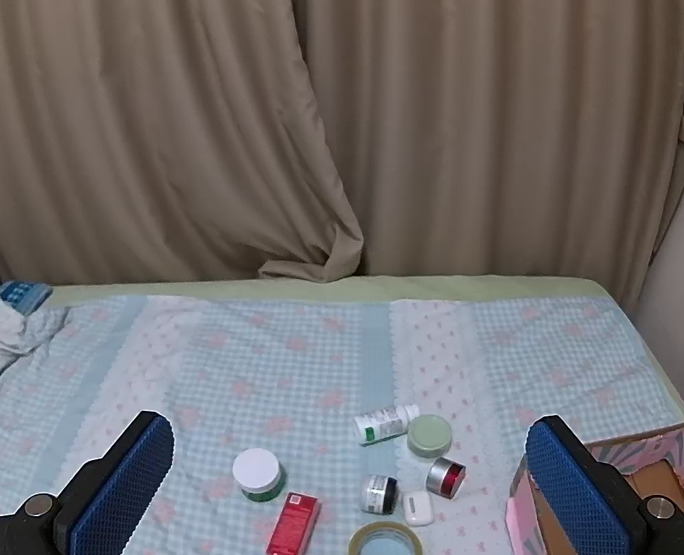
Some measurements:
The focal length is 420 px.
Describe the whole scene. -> Several small containers, a red box and a roll of tape lie on a light blue checked cloth with a floral pattern. A box with a pink and grey patterned outside stands open at the right, and brown curtains hang across the back. Two dark gripper fingers with blue pads reach in from the bottom corners.
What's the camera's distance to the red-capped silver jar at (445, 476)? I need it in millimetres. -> Approximately 539 mm.
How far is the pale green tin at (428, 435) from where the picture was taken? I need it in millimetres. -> The camera is 615 mm from the pale green tin at (428, 435).
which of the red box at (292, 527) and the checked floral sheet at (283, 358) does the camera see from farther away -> Looks like the checked floral sheet.
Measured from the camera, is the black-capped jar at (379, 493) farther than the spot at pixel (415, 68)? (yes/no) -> no
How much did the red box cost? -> Can't tell from the photo.
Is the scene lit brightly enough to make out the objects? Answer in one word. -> Yes
